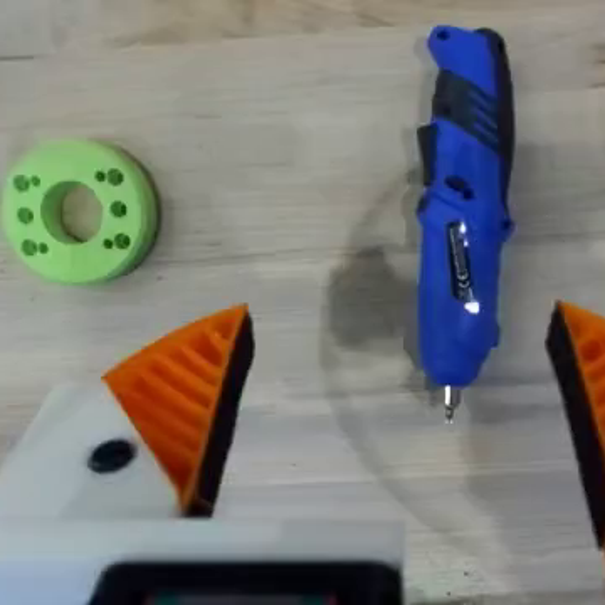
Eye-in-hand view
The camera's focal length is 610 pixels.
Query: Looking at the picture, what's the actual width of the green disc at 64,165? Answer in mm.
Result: Close to 92 mm.
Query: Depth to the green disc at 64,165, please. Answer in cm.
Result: It's about 36.5 cm away.
